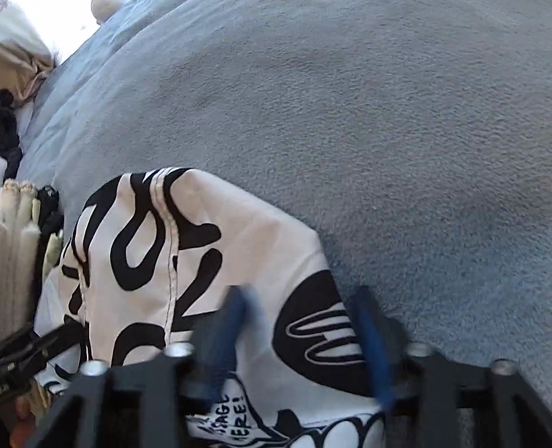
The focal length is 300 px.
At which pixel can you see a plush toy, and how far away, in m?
(107, 0), 0.605 m

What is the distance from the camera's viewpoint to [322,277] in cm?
10.1

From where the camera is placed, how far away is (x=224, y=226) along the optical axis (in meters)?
0.130

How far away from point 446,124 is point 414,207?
0.143 feet

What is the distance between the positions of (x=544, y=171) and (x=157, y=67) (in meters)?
0.319

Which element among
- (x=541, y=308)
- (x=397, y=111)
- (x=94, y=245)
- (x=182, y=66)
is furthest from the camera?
(x=182, y=66)

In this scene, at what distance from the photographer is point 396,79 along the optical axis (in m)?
0.132

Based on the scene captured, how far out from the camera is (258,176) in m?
0.156

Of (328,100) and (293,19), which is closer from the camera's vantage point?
(328,100)

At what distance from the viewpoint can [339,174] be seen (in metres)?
0.134

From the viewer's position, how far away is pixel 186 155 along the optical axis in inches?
7.46

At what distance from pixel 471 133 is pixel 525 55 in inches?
2.65

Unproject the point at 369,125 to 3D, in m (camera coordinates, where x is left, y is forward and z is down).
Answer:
(-0.044, 0.133, -0.048)

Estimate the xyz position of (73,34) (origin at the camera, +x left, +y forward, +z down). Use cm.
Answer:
(74.1, 71.5, -65.9)

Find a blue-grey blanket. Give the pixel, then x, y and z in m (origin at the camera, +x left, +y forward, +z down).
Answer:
(443, 124), at (-0.076, 0.115, -0.045)

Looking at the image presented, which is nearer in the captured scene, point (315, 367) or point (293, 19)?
point (315, 367)

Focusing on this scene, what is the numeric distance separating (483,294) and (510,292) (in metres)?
0.012

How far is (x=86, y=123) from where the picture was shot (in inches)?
12.56

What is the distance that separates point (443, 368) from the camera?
0.063m
